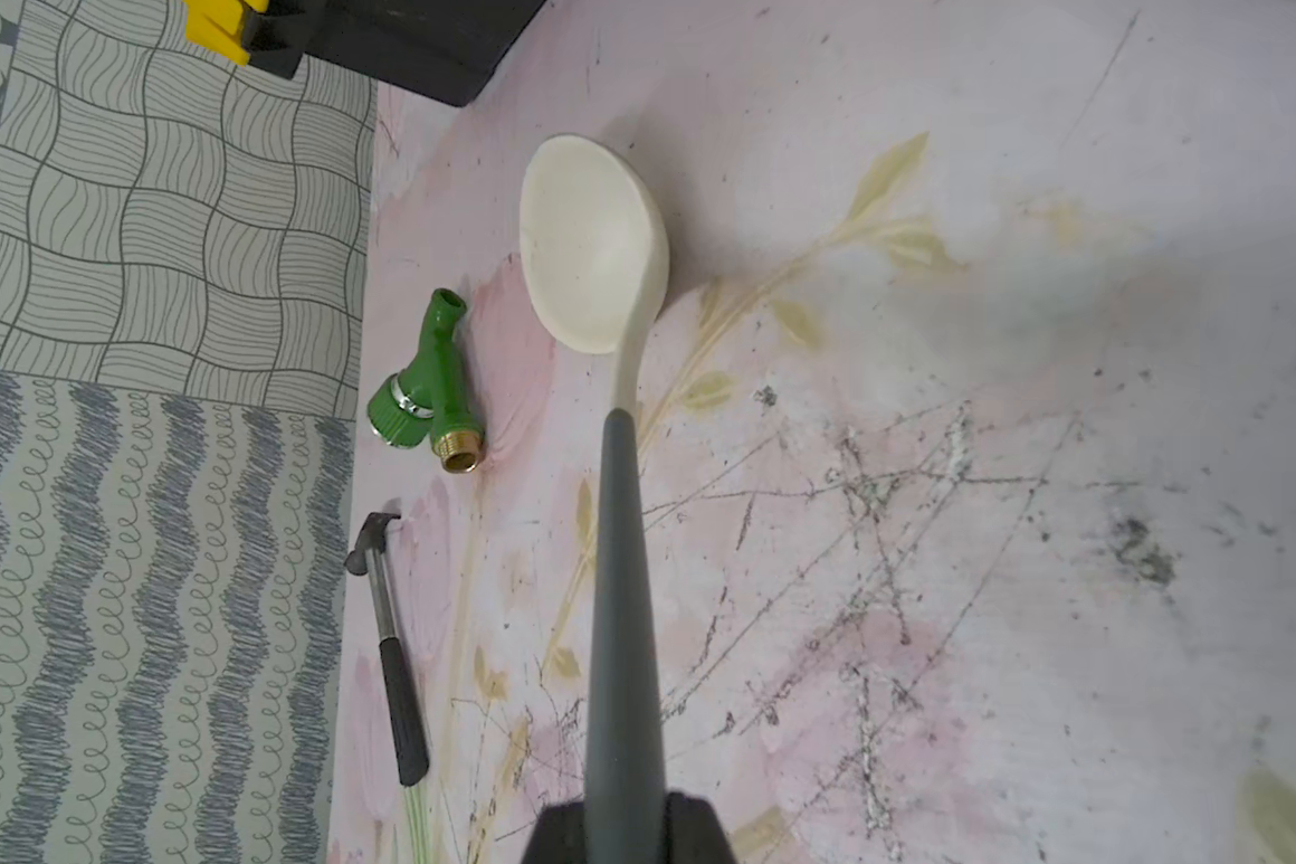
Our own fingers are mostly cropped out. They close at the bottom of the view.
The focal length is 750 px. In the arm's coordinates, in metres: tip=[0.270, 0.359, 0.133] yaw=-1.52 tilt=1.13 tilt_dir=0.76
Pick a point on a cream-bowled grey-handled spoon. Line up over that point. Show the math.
Cream-bowled grey-handled spoon: pixel (587, 219)
Spot straight below the gripper: (1068, 769)
Gap right in the picture ~ -0.129 m
Gap up in the picture ~ 0.168 m
Picture right, in the arm's axes = (cos(yaw), sin(yaw)) = (cos(-1.52), sin(-1.52)) = (0.051, -0.999)
Picture up, in the arm's axes = (-sin(yaw), cos(yaw)) = (0.999, 0.051)
Move = gap right * picture right + gap up * picture up = -0.129 * (0.051, -0.999) + 0.168 * (0.999, 0.051) = (0.161, 0.137) m
Goal = tip + move = (0.270, 0.359) + (0.161, 0.137) = (0.431, 0.496) m
Length of the move = sqrt(0.161**2 + 0.137**2) = 0.211 m
Already lined up (within 0.02 m)? 0.211 >= 0.02, so no
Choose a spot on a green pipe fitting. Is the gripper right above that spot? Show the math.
Green pipe fitting: pixel (422, 401)
Spot straight below the gripper: (1068, 769)
Gap right in the picture ~ -0.315 m
Gap up in the picture ~ 0.149 m
Picture right, in the arm's axes = (cos(yaw), sin(yaw)) = (cos(-1.52), sin(-1.52)) = (0.051, -0.999)
Picture up, in the arm's axes = (-sin(yaw), cos(yaw)) = (0.999, 0.051)
Move = gap right * picture right + gap up * picture up = -0.315 * (0.051, -0.999) + 0.149 * (0.999, 0.051) = (0.133, 0.322) m
Goal = tip + move = (0.270, 0.359) + (0.133, 0.322) = (0.403, 0.681) m
Length of the move = sqrt(0.133**2 + 0.322**2) = 0.348 m
Lined up (within 0.02 m)? 0.348 >= 0.02, so no
